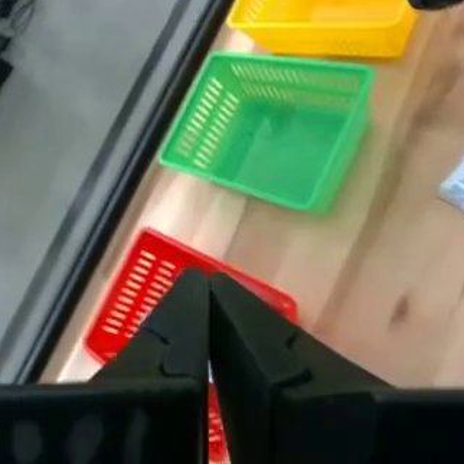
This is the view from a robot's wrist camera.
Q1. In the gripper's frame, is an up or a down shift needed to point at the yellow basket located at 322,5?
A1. Up

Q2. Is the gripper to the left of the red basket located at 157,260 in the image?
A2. No

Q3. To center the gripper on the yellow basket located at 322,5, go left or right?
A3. Right

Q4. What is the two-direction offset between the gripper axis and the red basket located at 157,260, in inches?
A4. Left: 0.7 in, down: 4.9 in

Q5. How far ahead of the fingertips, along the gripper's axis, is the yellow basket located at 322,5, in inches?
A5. 15.7 in

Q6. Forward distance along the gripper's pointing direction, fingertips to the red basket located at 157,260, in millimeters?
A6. 268 mm

